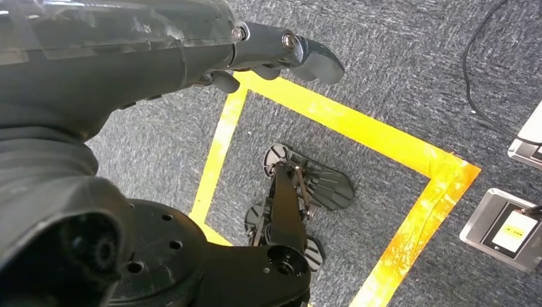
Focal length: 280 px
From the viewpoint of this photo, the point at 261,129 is 27.3 in away.
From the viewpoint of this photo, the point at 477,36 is 18.1 in away.
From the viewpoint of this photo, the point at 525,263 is 18.0 in away.
